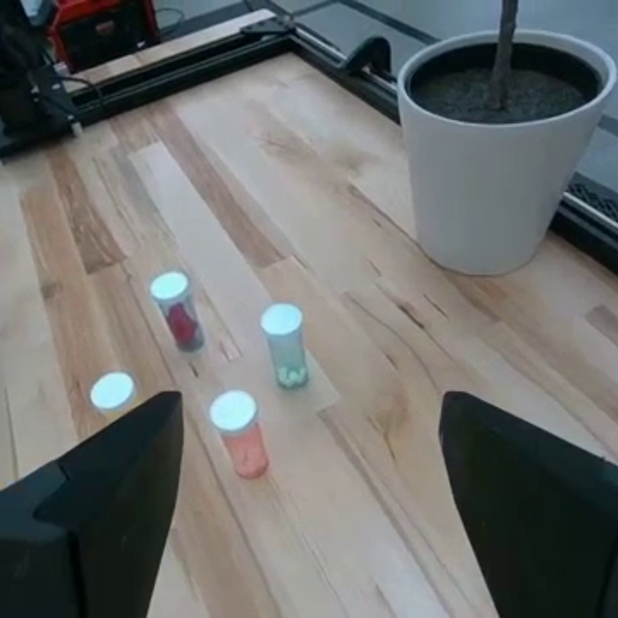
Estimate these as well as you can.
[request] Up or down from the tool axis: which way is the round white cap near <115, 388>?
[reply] It's down in the gripper's frame.
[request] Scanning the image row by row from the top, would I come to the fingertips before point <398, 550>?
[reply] Yes.
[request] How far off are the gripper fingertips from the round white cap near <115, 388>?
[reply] The gap is 25.0cm.
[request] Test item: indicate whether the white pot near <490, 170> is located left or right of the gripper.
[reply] Confirmed: right.
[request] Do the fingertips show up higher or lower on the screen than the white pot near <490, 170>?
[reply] The fingertips are lower in the picture.
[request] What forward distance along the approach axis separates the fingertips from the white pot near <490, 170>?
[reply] I'd say 26.7cm.
